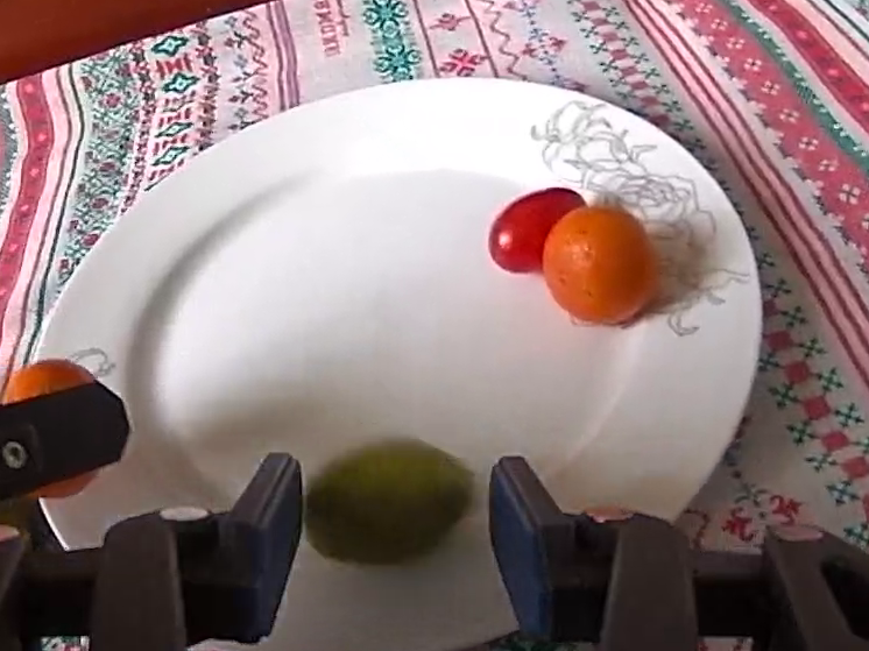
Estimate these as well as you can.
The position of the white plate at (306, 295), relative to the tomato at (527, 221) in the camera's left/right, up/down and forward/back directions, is 6.1 cm left, 2.0 cm down and 2.4 cm forward.
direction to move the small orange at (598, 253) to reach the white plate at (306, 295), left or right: left
